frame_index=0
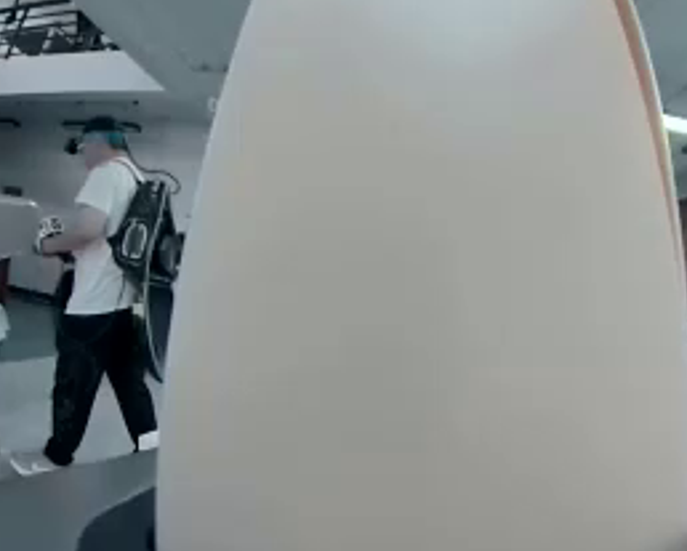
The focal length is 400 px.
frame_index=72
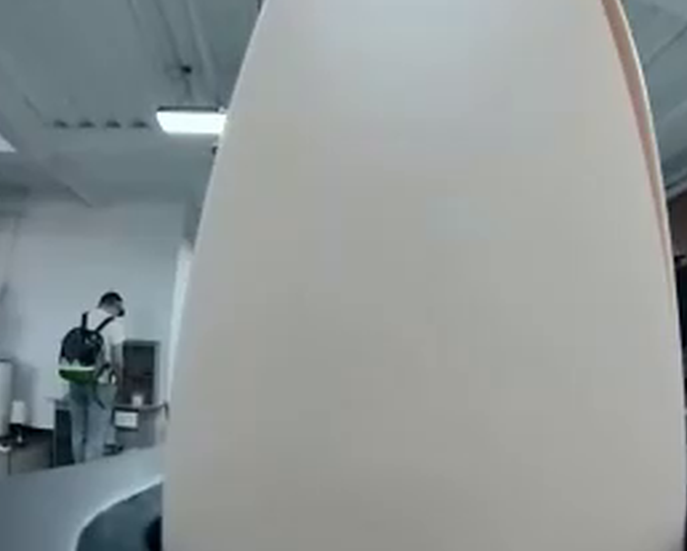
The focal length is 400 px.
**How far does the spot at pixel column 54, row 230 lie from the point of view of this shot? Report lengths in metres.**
4.05

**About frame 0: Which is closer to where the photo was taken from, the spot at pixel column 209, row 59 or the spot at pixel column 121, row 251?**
spot at pixel column 121, row 251

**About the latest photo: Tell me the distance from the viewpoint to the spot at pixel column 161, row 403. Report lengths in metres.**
3.81

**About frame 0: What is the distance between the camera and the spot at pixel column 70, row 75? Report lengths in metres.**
3.87

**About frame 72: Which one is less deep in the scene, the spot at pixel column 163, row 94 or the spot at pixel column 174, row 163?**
spot at pixel column 163, row 94

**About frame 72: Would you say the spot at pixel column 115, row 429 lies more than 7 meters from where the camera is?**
no

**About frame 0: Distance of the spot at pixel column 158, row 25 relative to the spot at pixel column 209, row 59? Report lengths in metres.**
0.60

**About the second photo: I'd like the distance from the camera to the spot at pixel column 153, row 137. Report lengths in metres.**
3.19

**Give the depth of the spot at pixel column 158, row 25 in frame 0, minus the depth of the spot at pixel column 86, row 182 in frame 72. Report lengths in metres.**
-0.95

